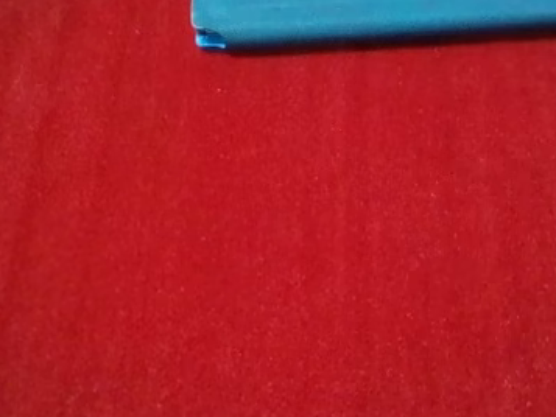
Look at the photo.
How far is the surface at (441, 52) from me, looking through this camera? Roughly 43.3 cm.
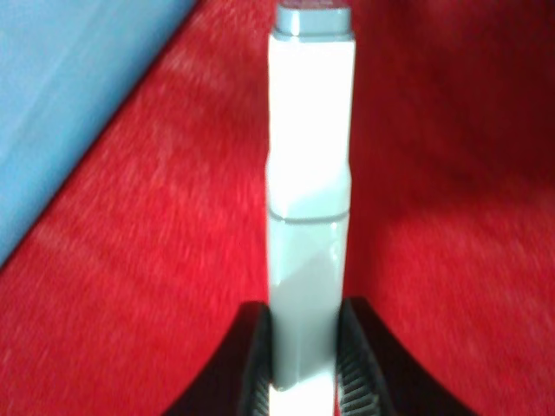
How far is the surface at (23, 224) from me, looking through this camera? Roughly 15.4 cm.
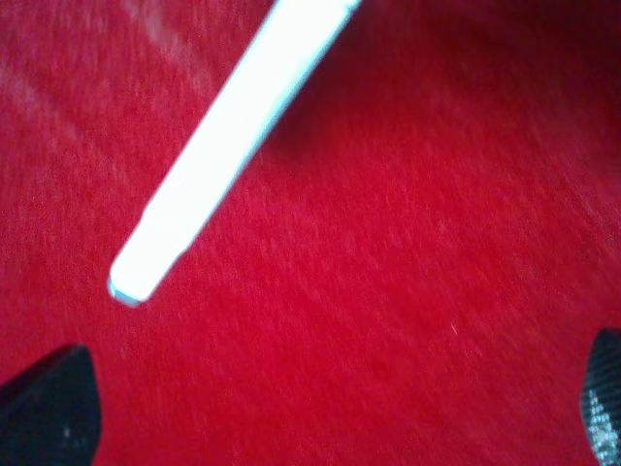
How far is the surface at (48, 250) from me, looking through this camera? Roughly 20.6 cm.
